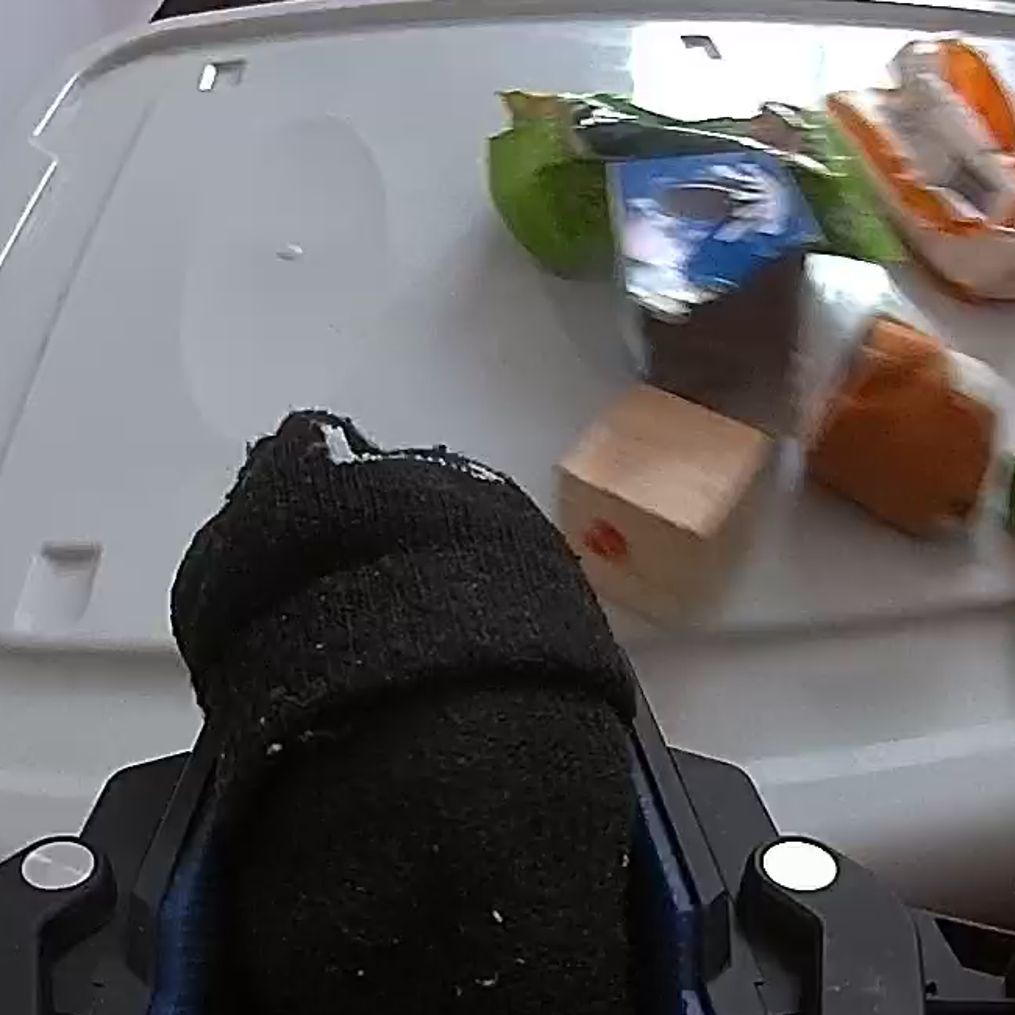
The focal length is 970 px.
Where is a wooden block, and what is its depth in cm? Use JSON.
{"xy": [656, 481], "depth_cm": 19.6}
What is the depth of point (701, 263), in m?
0.216
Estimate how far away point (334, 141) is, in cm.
37.4
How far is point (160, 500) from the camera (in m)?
0.251
